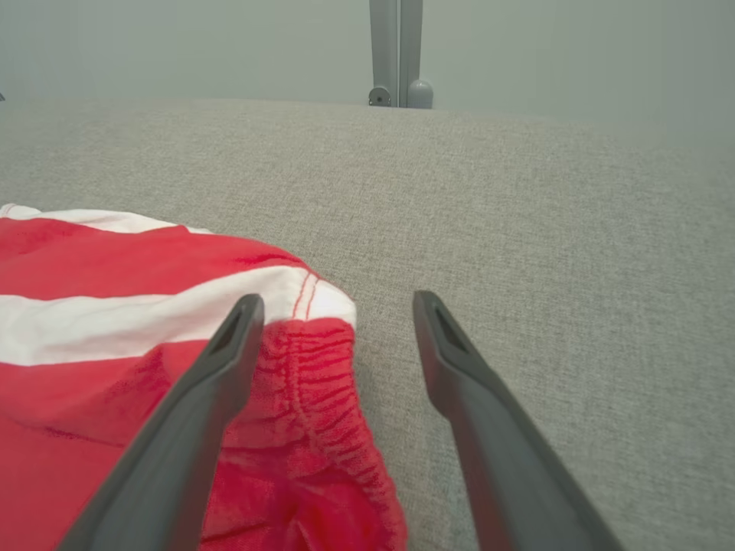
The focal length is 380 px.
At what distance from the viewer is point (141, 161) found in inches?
10.89

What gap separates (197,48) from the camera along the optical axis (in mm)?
616

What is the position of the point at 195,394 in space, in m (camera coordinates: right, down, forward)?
(-0.034, 0.024, 0.071)

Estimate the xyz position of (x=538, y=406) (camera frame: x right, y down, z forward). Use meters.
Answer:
(0.066, 0.051, 0.154)

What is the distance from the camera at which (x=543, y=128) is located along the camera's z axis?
0.942 ft

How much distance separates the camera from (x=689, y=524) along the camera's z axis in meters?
0.13

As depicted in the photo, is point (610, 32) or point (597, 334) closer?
point (597, 334)

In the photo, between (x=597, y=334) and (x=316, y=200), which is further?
(x=316, y=200)

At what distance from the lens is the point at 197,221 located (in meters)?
0.23

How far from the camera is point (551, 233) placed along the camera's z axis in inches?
8.31

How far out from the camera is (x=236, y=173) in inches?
10.11

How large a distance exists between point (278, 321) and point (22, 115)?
489mm

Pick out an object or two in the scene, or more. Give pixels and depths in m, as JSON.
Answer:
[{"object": "pale wall", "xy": [599, 53], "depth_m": 0.513}]

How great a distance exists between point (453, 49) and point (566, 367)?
532 millimetres

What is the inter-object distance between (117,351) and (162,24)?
708mm

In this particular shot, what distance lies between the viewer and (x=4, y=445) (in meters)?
0.12

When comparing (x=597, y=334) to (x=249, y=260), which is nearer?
(x=249, y=260)

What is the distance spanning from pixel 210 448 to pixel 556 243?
194mm
